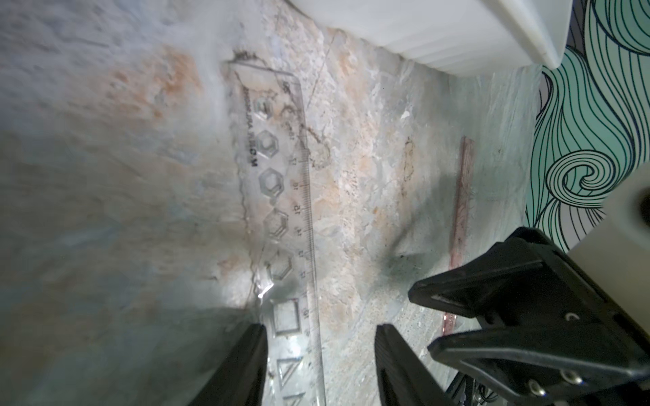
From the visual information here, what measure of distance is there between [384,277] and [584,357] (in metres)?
0.098

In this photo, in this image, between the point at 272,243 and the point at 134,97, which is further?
the point at 272,243

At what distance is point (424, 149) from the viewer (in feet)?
0.590

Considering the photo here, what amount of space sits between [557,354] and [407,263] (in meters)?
0.088

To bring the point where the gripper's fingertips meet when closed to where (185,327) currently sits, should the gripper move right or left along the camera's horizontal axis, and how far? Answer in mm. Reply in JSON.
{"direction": "left", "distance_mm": 47}

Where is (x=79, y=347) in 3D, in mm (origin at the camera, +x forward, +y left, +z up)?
(63, 67, -36)

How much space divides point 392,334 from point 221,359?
67 millimetres

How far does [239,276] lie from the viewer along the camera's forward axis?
0.091m

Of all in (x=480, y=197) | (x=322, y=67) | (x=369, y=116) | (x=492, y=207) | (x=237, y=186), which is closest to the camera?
(x=237, y=186)

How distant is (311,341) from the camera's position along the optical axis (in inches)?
4.75

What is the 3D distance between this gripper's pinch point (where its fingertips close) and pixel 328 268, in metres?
0.034

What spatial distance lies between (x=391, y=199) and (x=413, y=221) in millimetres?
38

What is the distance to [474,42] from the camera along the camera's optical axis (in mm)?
109

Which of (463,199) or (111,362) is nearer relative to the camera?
(111,362)

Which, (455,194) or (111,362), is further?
(455,194)

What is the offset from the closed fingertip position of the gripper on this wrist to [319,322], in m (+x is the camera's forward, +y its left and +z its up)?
(0.027, 0.001, -0.008)

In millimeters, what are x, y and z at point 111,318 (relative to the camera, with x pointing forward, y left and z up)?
(67, 61, -30)

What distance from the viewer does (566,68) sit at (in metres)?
0.490

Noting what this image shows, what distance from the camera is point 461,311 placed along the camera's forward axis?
0.564 feet

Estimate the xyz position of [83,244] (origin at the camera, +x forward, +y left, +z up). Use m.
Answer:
(0.061, 0.064, -0.009)

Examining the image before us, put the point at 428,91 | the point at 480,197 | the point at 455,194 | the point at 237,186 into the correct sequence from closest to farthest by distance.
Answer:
the point at 237,186, the point at 428,91, the point at 455,194, the point at 480,197

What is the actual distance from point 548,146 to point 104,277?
764 mm

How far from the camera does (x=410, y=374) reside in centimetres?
6.6

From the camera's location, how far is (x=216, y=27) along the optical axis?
0.252ft

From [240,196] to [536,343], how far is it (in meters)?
0.157

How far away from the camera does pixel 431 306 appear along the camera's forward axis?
0.163 meters

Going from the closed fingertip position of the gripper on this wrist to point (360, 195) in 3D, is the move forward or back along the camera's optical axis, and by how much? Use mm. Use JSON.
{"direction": "forward", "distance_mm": 39}
